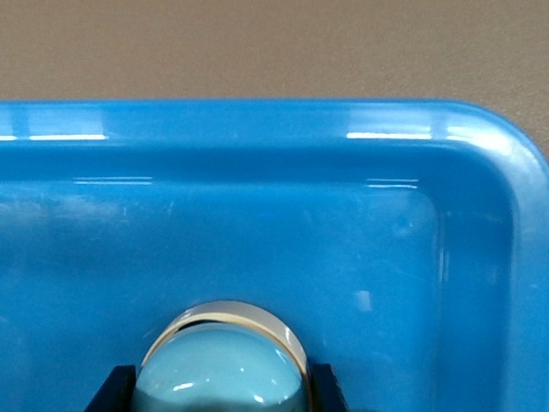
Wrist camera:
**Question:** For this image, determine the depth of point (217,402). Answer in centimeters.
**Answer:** I'd estimate 12.1cm.

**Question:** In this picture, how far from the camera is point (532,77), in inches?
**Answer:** 6.1in, roughly.

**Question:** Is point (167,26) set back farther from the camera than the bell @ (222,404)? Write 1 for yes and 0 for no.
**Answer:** 1

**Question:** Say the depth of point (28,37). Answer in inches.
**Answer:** That's 6.2in.

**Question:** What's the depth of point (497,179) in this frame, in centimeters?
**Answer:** Estimated at 12.7cm.

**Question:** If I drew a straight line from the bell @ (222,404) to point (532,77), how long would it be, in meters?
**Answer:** ~0.150m

